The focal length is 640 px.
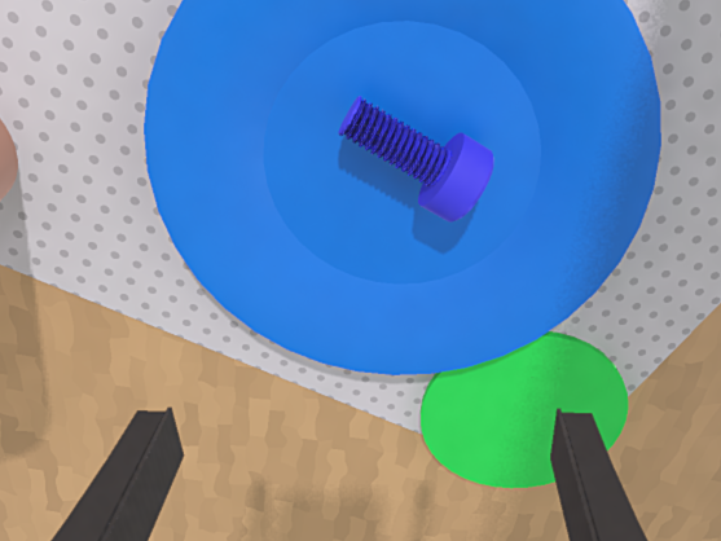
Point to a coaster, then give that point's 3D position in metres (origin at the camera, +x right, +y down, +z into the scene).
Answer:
[518, 409], at (0.078, 0.069, 0.312)

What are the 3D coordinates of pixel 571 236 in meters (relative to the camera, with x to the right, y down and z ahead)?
(0.085, -0.014, 0.253)

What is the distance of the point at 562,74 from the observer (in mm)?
222

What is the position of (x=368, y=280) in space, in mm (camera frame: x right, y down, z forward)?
(4, 4, 277)

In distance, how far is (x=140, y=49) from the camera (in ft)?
0.776

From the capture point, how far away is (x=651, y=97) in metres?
0.218

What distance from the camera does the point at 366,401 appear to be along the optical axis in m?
0.319

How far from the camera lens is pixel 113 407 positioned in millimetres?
330

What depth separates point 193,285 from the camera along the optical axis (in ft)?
0.945

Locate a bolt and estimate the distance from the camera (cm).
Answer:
(425, 159), 22.6 cm

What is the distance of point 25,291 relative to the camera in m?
0.296

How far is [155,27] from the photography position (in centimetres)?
23.2

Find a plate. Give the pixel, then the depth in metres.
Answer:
[352,216], 0.262 metres
